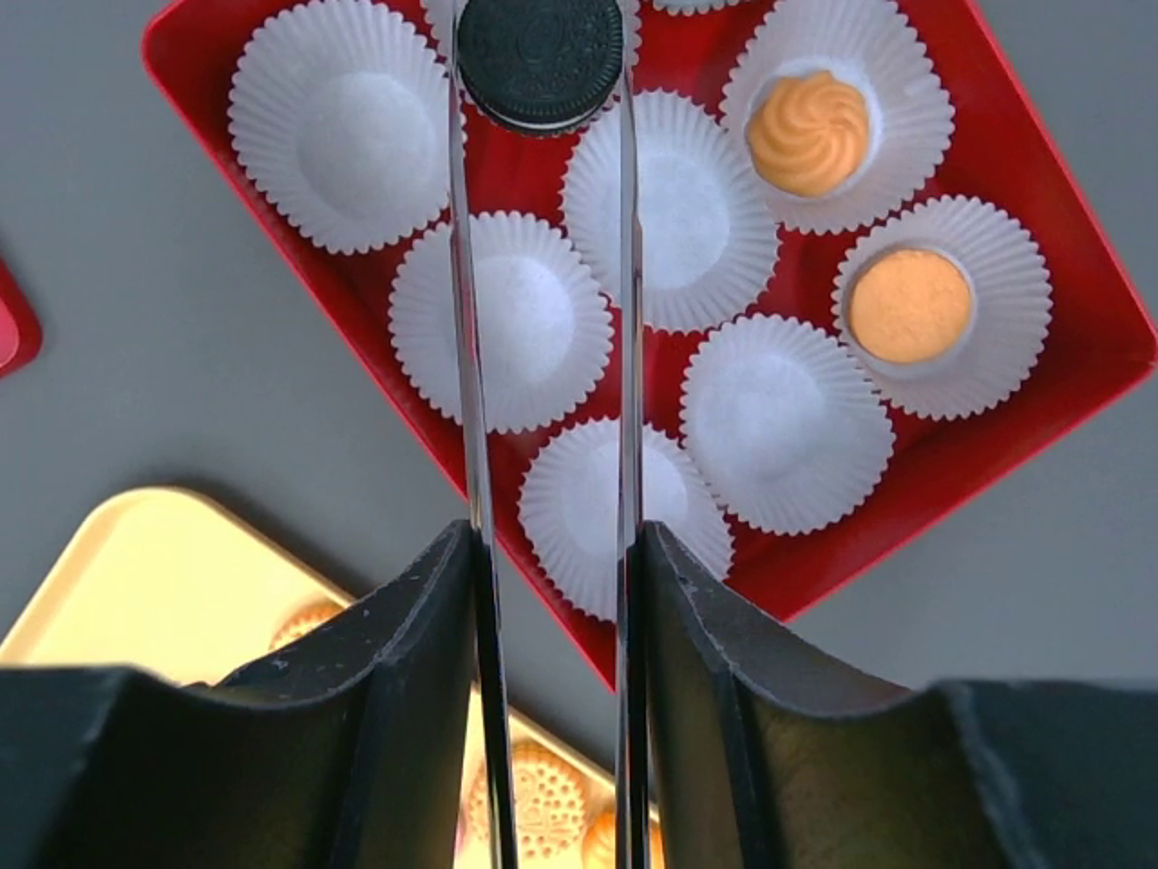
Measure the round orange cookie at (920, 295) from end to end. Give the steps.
Actual span ≈ 4.1 cm
Edges: (867, 349), (952, 264)
Span in the image = √((952 − 867)² + (349 − 264)²) = 120 px
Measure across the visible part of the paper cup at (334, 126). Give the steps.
Actual span ≈ 6.7 cm
Edges: (228, 126), (446, 126)
Span in the image = 446 − 228 = 218 px
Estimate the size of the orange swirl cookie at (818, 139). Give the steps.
Actual span ≈ 3.9 cm
Edges: (764, 103), (859, 167)
Span in the image = √((859 − 764)² + (167 − 103)²) = 115 px
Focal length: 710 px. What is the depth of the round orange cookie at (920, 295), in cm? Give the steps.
Distance from the camera = focal length × actual span / span in the image = 710 × 4.1 / 120 = 24.3 cm
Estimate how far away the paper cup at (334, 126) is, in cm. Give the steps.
Distance from the camera = focal length × actual span / span in the image = 710 × 6.7 / 218 = 21.8 cm
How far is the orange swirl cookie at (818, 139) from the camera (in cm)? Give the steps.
Distance from the camera = focal length × actual span / span in the image = 710 × 3.9 / 115 = 24.1 cm
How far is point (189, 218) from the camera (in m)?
0.256
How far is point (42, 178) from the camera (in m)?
0.253
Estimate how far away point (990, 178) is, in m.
0.227
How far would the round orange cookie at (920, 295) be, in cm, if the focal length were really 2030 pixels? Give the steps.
Distance from the camera = focal length × actual span / span in the image = 2030 × 4.1 / 120 = 69.4 cm
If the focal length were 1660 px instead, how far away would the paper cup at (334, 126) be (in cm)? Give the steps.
Distance from the camera = focal length × actual span / span in the image = 1660 × 6.7 / 218 = 51.0 cm
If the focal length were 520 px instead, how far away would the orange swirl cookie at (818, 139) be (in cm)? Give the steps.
Distance from the camera = focal length × actual span / span in the image = 520 × 3.9 / 115 = 17.6 cm
